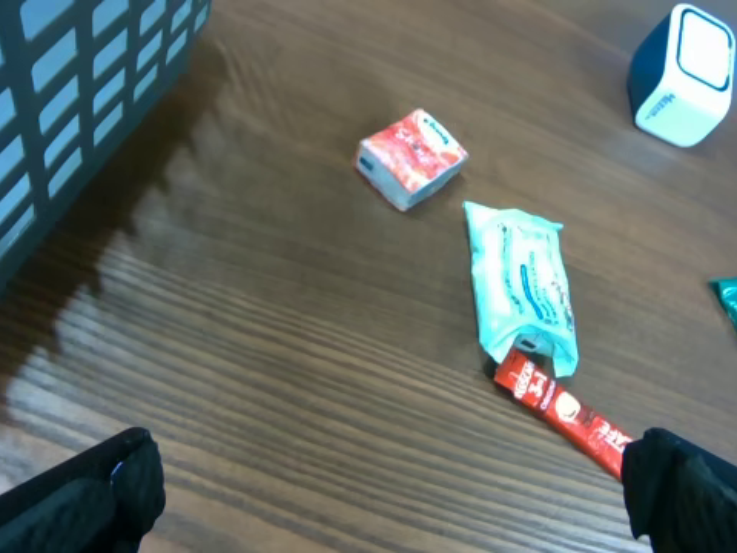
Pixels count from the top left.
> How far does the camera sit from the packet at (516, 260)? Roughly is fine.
About 34 centimetres.
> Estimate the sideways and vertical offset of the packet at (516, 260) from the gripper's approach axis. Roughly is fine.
Right: 8 centimetres / down: 6 centimetres.
